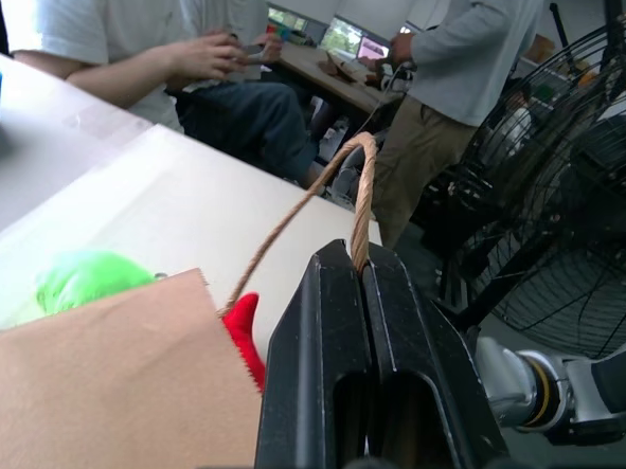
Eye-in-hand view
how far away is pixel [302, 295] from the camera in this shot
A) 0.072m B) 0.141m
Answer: A
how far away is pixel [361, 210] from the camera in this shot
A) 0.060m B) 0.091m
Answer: B
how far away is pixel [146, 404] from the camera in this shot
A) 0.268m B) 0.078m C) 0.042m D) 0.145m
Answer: D
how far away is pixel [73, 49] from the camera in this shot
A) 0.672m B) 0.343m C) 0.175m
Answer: A
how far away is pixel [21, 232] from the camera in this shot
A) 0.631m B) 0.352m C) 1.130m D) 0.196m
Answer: B
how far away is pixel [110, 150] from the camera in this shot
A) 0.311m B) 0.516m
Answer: B
